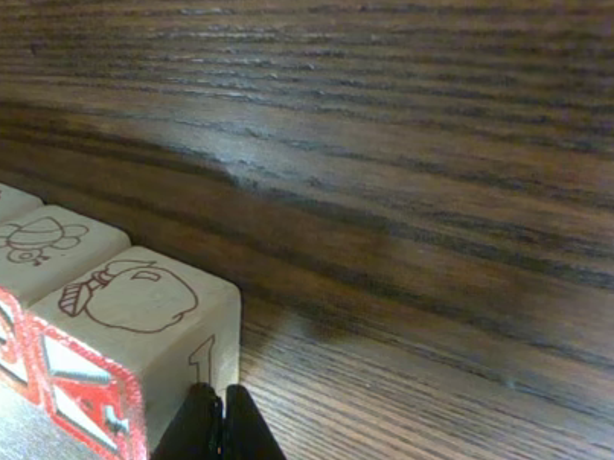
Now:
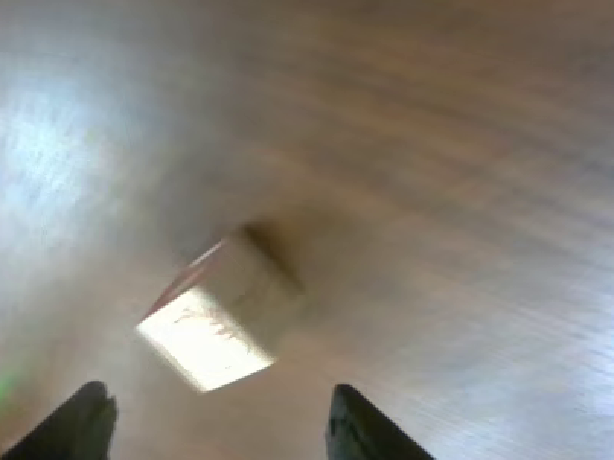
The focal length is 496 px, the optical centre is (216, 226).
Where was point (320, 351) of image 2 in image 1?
hidden
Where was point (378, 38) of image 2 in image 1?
[92, 93]
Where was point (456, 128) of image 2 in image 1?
[179, 172]
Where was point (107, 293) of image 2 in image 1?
hidden
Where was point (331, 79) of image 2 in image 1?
[76, 141]
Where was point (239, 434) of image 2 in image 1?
out of view
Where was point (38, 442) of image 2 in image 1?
on the gripper
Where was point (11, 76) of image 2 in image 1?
out of view
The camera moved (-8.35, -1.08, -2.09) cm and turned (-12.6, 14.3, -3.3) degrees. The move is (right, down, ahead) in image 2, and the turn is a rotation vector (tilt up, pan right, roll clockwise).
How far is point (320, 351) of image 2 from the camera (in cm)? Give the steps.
Match in image 1: hidden, so can't triangulate
Depth ≈ 16.3 cm
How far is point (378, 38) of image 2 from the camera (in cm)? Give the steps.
Match in image 1: (92, 93)
Lens distortion: small
With the camera's turn undone = (92, 93) rotated by (12.6, -14.3, 3.3) degrees = (-59, -69)
Shift in x = -59 − 378 = -437 px
Pixels from centre = -59 − 216 = -275 px
Depth = (focal length × move right − pixels from centre × move ahead) / shift = (496 × (-8.35) − (-275) × (-2.09)) / (-437) = (-4141.6 − 574.75) / (-437) = -4716.35 / (-437) = 10.8 cm
